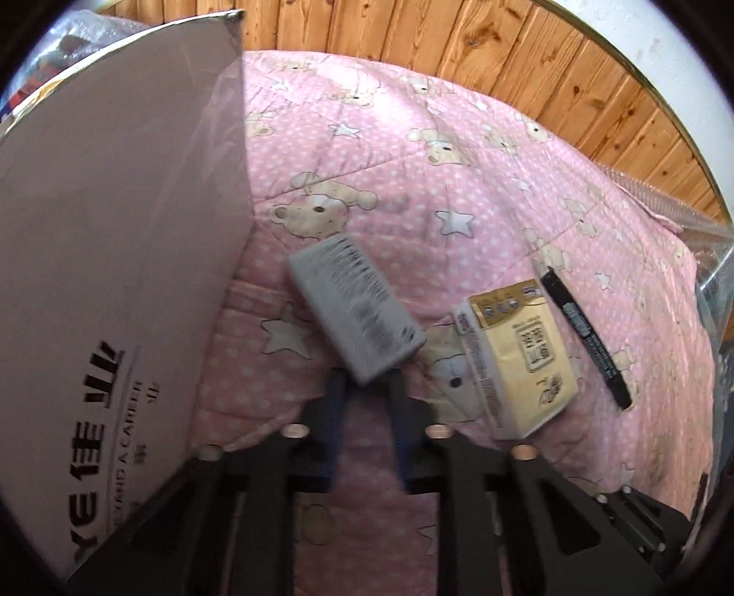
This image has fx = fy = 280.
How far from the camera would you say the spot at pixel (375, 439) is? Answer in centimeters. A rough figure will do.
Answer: 12
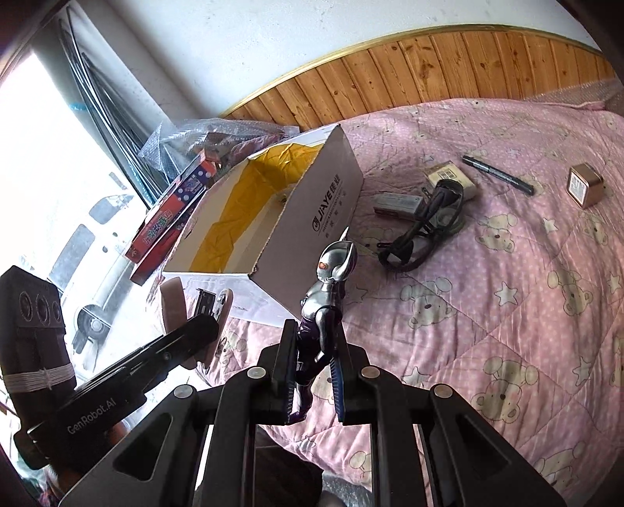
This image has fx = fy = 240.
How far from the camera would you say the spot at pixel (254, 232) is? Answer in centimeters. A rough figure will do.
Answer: 49
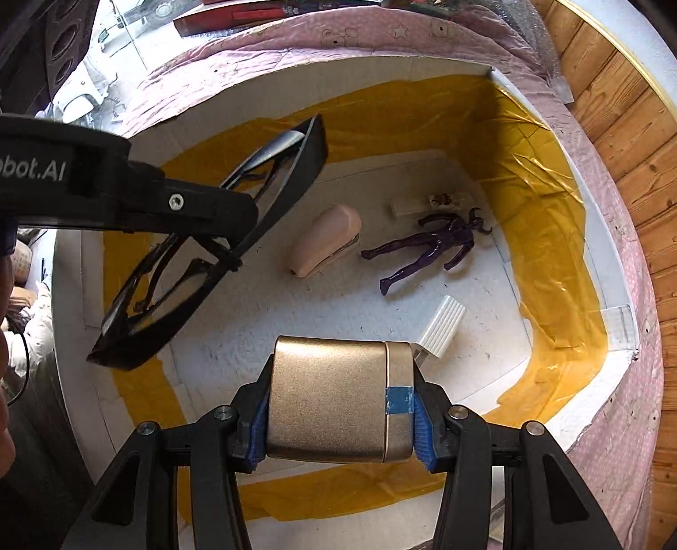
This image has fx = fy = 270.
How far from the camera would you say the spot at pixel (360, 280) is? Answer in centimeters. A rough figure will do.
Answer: 21
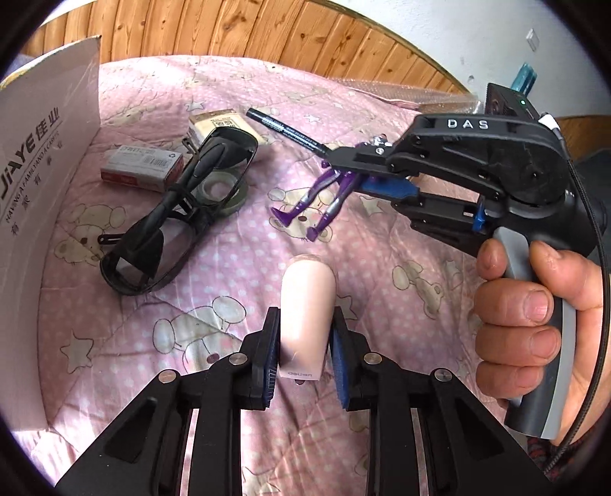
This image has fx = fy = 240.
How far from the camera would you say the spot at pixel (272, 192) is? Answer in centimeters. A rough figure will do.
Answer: 20
